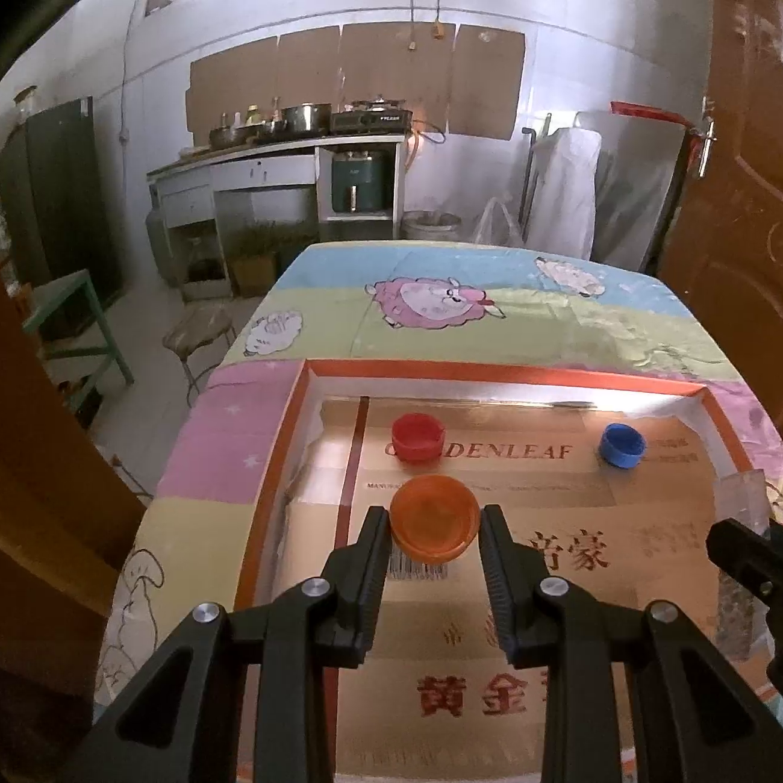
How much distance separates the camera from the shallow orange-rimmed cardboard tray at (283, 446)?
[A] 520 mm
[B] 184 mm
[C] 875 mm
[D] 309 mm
B
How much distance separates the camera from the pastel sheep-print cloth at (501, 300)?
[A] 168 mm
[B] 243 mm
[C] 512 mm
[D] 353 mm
D
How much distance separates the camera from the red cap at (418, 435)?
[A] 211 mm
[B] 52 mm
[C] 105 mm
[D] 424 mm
A
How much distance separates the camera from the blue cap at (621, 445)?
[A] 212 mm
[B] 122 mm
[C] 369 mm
A
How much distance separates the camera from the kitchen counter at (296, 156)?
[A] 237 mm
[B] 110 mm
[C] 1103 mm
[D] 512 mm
C
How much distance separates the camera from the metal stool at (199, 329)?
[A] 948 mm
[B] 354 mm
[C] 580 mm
A
